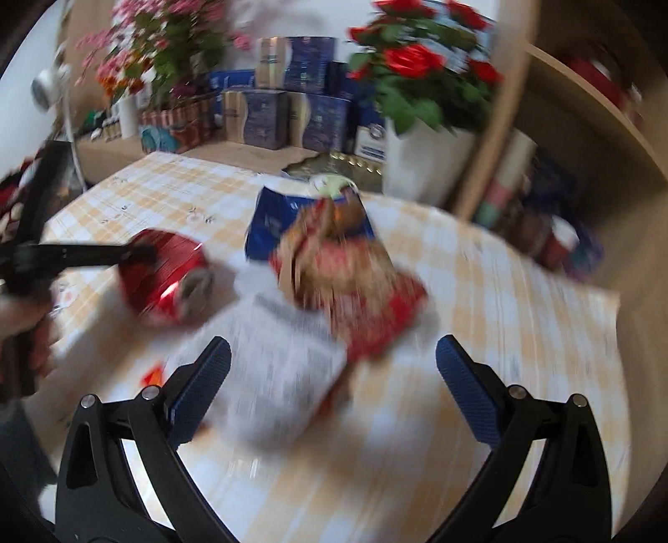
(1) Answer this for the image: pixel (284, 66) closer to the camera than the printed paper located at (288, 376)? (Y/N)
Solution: N
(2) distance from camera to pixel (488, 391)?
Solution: 6.5 cm.
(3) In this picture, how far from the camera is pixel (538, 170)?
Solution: Approximately 45.2 cm.
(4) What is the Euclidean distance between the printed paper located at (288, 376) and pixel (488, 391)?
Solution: Somewhere around 14.1 cm.
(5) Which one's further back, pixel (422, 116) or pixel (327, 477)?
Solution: Probably pixel (422, 116).
